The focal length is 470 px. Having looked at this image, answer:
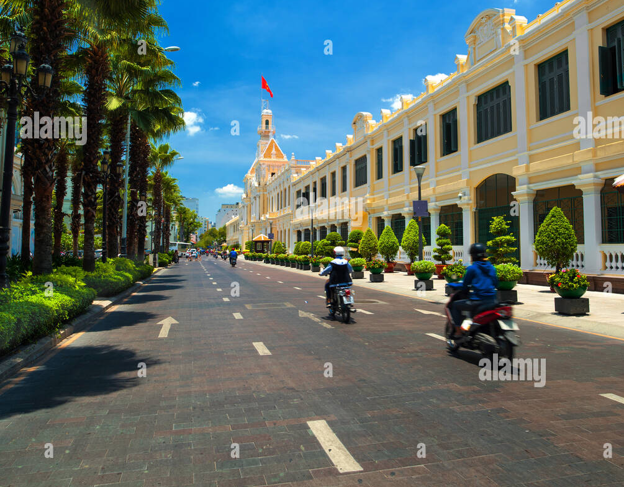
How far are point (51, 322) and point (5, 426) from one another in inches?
200

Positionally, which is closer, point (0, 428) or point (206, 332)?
point (0, 428)

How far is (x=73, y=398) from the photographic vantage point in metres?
5.82

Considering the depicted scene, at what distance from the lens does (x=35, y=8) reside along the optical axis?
13228mm

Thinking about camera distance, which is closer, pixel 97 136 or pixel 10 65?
pixel 10 65

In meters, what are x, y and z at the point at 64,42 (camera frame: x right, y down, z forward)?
(-7.73, -6.29, 14.88)

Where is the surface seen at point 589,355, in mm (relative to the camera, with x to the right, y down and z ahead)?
(4701, 1901, 7782)

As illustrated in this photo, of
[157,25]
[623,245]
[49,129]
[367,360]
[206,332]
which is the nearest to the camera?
[367,360]

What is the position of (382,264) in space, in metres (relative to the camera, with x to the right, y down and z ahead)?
(4.08, 1.22, 27.02)

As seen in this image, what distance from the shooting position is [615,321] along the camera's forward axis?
10848 mm

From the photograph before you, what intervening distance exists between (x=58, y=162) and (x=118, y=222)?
5657 millimetres

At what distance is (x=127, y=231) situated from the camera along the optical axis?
109ft

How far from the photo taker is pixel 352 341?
9.16 metres

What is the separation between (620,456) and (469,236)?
23.6 metres

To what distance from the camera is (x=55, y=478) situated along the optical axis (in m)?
3.69

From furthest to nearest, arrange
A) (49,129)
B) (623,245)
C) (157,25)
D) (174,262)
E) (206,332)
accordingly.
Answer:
(174,262), (157,25), (623,245), (49,129), (206,332)

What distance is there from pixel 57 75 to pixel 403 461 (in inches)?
542

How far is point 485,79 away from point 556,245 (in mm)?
13526

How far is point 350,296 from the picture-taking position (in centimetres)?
1139

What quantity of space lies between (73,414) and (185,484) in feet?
7.67

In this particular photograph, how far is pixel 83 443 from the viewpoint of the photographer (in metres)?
4.37

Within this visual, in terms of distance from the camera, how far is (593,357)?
25.0 feet

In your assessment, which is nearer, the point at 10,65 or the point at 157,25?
the point at 10,65
